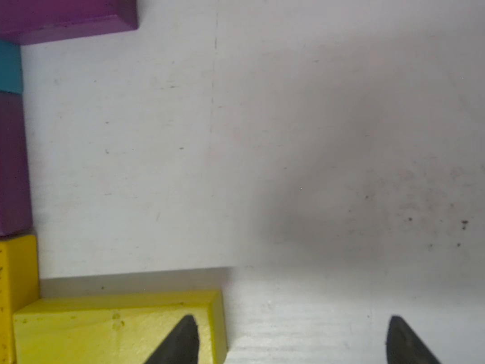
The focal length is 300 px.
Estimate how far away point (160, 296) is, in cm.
13.4
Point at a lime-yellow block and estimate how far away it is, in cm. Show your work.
Pixel: (92, 338)
Endpoints: (16, 342), (225, 333)
Span in pixels = √((225 − 16)² + (342 − 333)²) = 209 px
Real span ≈ 9.3 cm
Depth = focal length × real span / span in pixels = 300 × 9.3 / 209 = 13.3 cm
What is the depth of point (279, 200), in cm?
13.2
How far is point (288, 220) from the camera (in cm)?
13.2
